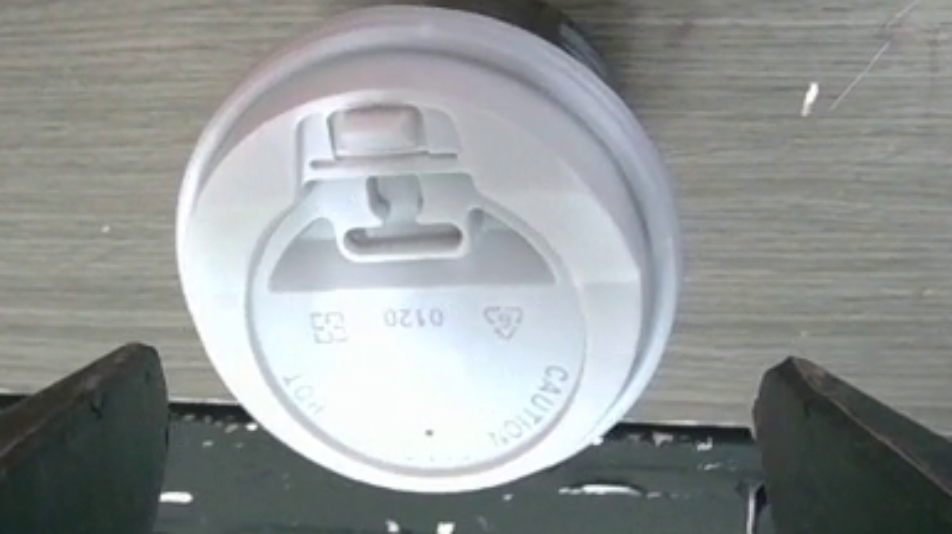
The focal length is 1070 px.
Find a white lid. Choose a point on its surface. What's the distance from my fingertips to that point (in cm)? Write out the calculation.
Where the fingertips would meet: at (459, 378), depth ≈ 14.9 cm
White lid: at (426, 223), depth ≈ 17.3 cm
Ahead = object depth - fingertip depth = 17.3 - 14.9 = 2.4 cm
Right of the fingertips ≈ -0.6 cm
Down from the fingertips ≈ -2.2 cm
Total distance = sqrt(ahead^2 + right^2 + down^2) = sqrt(2.4^2 + (-0.6)^2 + (-2.2)^2) = 3.3 cm
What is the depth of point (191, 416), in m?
0.330
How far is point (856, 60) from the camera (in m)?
0.253
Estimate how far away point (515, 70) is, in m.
0.167
